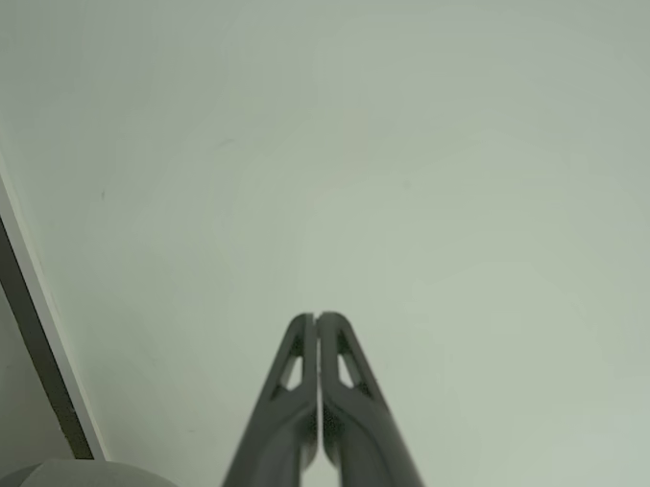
* **distance from camera to the spot at (51, 426):** 84 centimeters
* **the spot at (458, 85) depth value:** 60 centimeters
* **the spot at (48, 475) / the spot at (232, 434) distance:** 35 centimeters
* **further back: the spot at (232, 434) or the spot at (395, 245):** The spot at (232, 434)
* **distance from the spot at (78, 154) to the spot at (51, 426):** 55 centimeters
* **the spot at (48, 475) camera distance:** 61 centimeters
* **d(the spot at (458, 85), the spot at (395, 245)):** 23 centimeters
